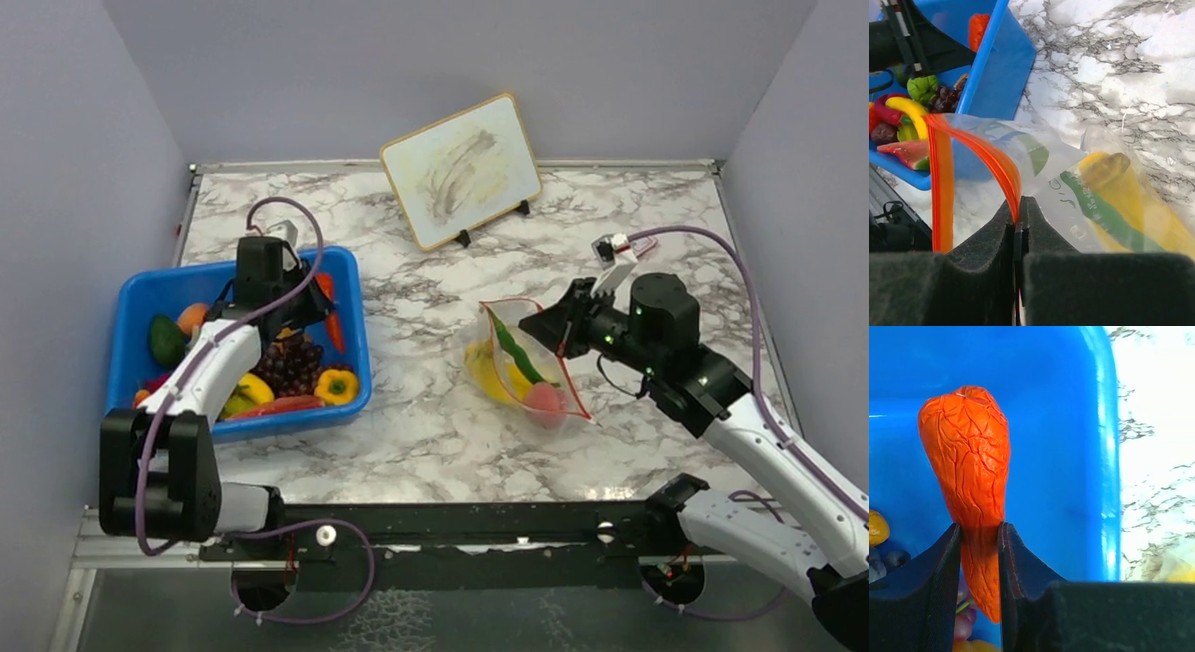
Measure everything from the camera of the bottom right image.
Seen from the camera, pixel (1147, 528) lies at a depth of 34.6 centimeters.
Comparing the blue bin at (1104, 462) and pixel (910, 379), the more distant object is pixel (910, 379).
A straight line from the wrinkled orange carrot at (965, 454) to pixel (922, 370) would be 6.7 centimeters long.
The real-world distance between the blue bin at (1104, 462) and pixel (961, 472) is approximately 6.2 centimeters.
